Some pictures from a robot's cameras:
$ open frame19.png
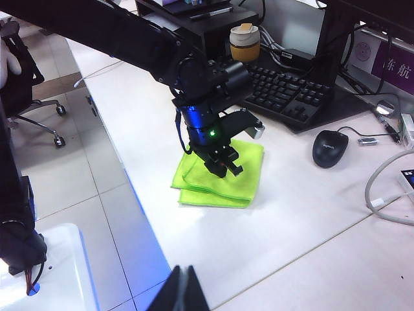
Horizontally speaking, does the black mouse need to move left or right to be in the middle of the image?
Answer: Left.
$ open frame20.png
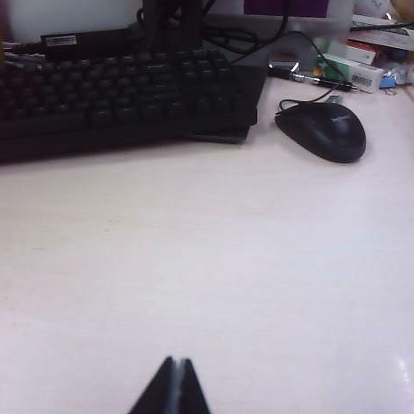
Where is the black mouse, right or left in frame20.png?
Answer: Right.
